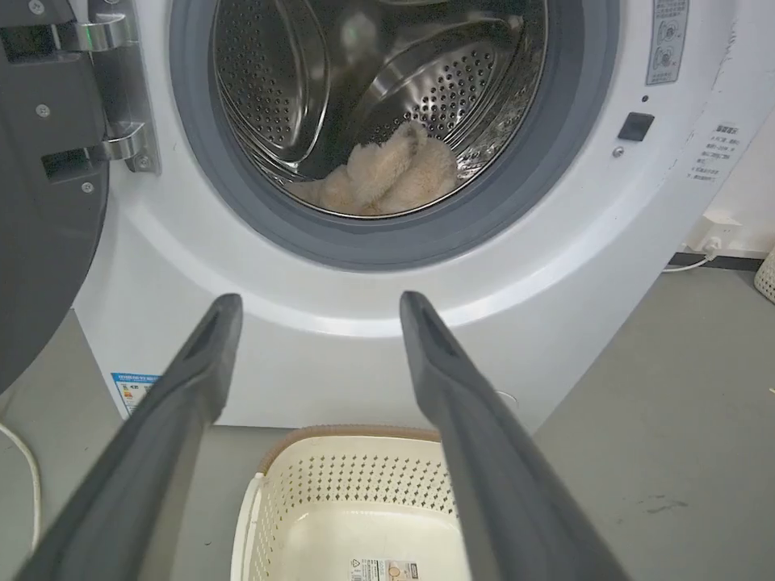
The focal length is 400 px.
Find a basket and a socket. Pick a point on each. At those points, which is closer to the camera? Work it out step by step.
Basket: at (349, 517), depth ≈ 50.6 cm
Socket: at (715, 224), depth ≈ 94.5 cm
Depths: 50.6 < 94.5
Closer: basket
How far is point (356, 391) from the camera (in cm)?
50.9
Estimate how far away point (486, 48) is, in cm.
62.4
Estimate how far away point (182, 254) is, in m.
0.389
